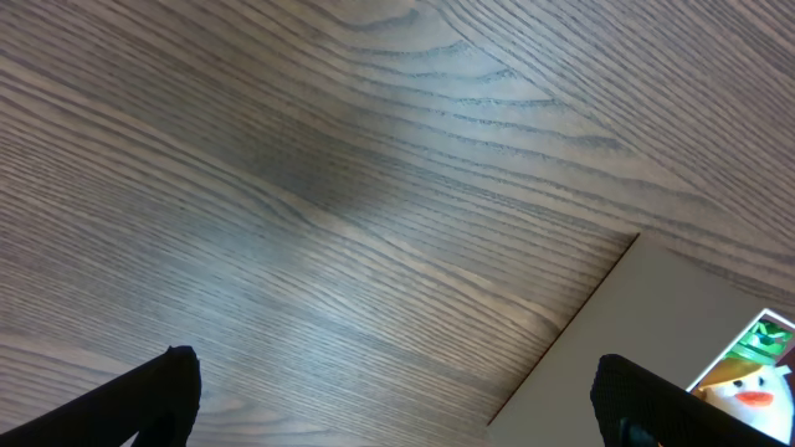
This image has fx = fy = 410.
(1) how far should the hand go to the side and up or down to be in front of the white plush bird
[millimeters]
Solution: 240 mm right and 151 mm down
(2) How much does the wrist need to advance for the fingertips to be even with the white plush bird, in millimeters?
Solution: 130 mm
